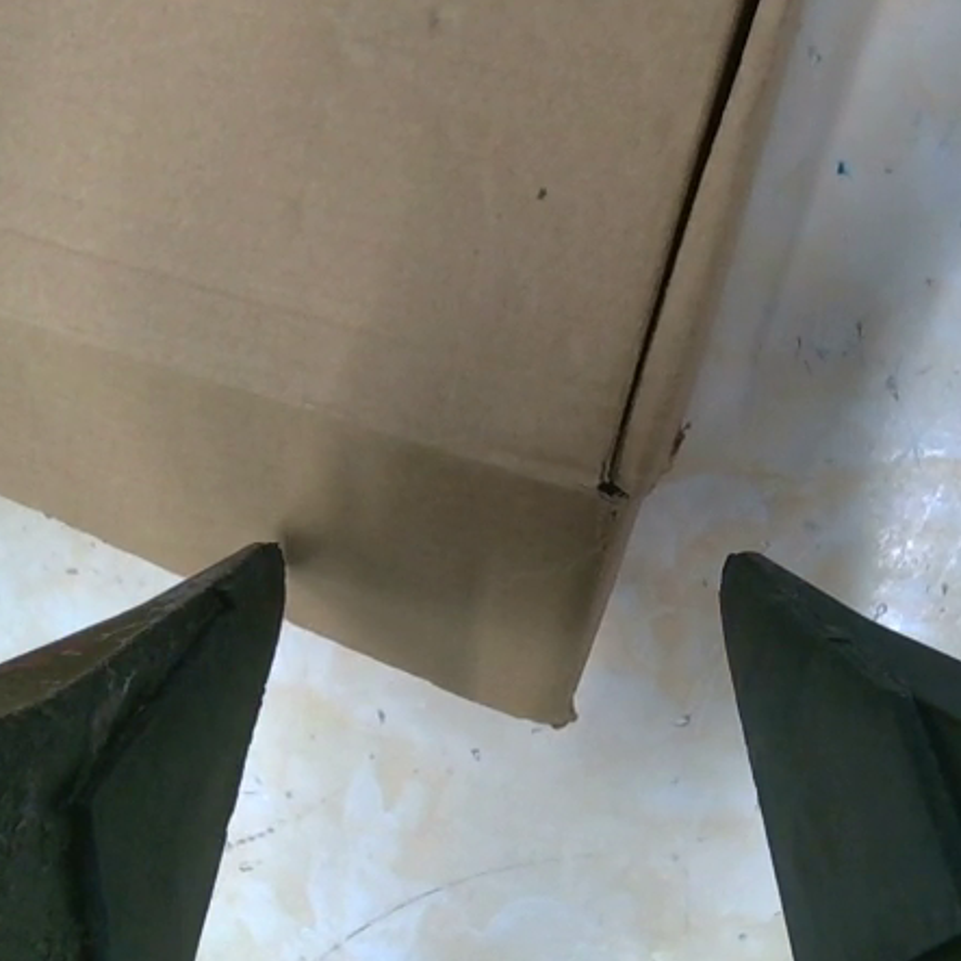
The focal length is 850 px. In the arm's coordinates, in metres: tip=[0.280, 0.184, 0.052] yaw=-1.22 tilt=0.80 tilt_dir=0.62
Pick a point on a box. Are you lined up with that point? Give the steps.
Box: at (319, 246)
Where the gripper would land if lowered straight down: (542, 535)
Error right in the picture ~ -0.028 m
Error up in the picture ~ 0.056 m
Picture right, in the arm's axes = (cos(yaw), sin(yaw)) = (cos(-1.22), sin(-1.22)) = (0.344, -0.939)
Picture up, in the arm's axes = (-sin(yaw), cos(yaw)) = (0.939, 0.344)
Move = error right * picture right + error up * picture up = -0.028 * (0.344, -0.939) + 0.056 * (0.939, 0.344) = (0.043, 0.046) m
Target = tip + move = (0.280, 0.184) + (0.043, 0.046) = (0.323, 0.230) m
Distance to move = sqrt(0.043**2 + 0.046**2) = 0.063 m
Lined up (within 0.02 m)? 0.063 >= 0.02, so no
